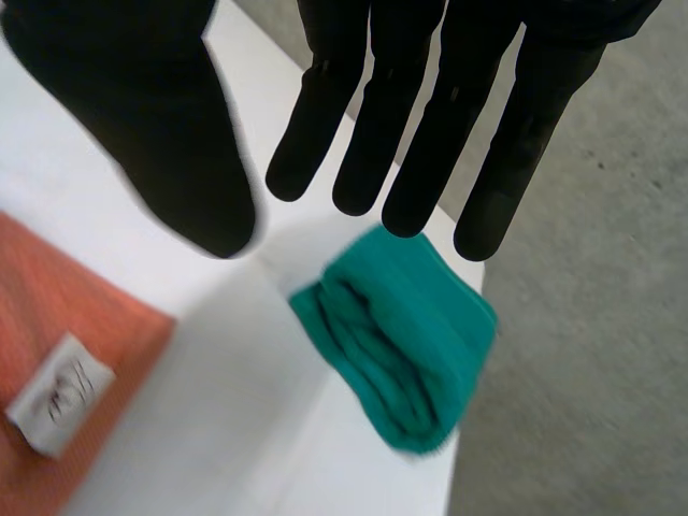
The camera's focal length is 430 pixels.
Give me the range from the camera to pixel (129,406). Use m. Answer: 0.236 metres.
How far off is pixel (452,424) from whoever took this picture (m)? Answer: 0.327 metres.
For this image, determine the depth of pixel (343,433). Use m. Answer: 0.320 metres.
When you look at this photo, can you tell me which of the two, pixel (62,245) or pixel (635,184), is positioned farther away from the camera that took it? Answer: Pixel (635,184).
